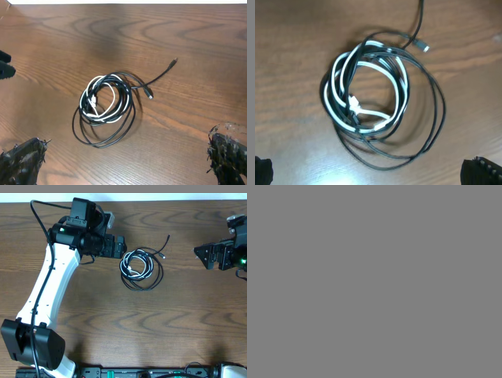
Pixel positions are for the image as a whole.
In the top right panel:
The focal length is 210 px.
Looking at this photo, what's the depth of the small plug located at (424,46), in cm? 35
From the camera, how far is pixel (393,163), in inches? 13
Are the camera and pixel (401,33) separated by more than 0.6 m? No
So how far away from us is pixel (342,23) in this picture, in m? 0.31
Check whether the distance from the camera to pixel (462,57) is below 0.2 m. No
